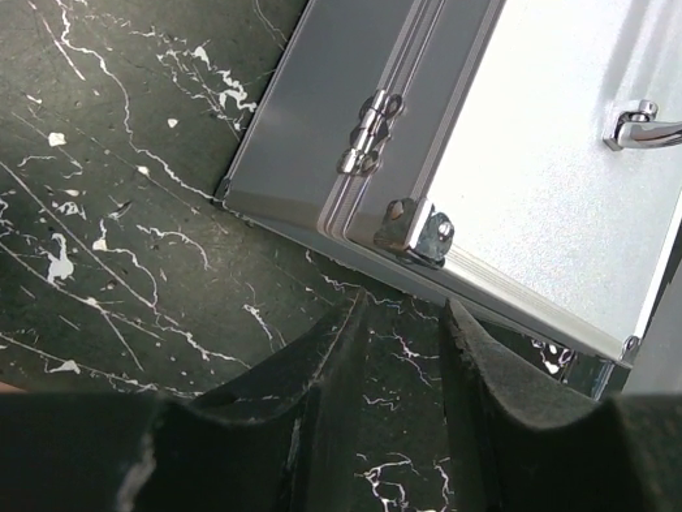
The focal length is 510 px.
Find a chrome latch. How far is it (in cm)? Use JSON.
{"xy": [359, 160], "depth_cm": 17.1}
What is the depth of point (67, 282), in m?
0.23
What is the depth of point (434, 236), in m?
0.15
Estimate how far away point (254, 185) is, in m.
0.23
